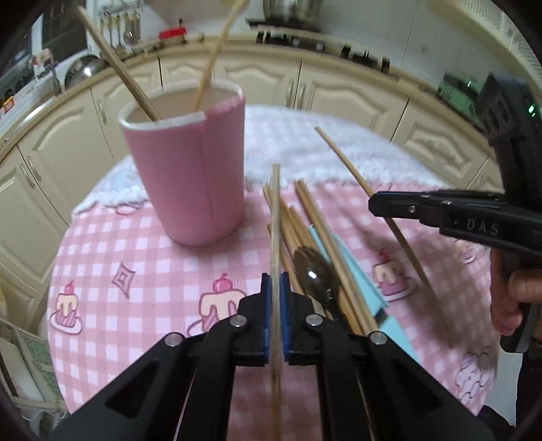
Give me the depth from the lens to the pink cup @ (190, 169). 10.5 cm
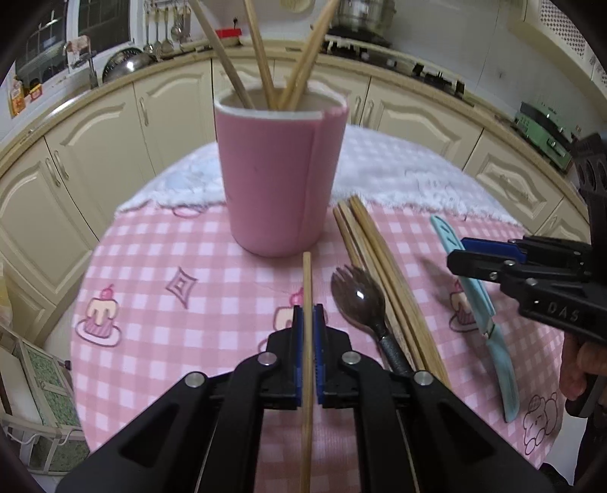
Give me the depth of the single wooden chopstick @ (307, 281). 13.4 cm
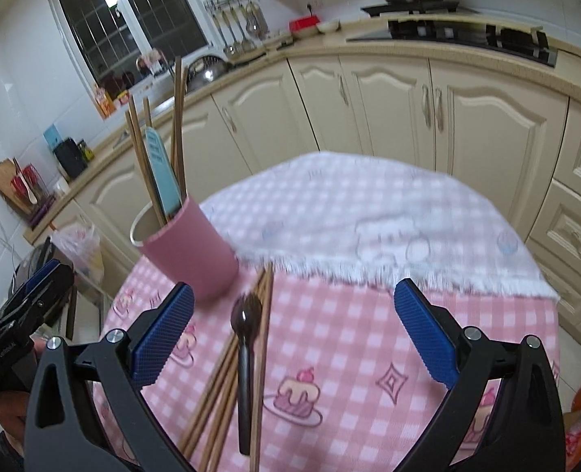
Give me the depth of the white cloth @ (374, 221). 26.8 cm
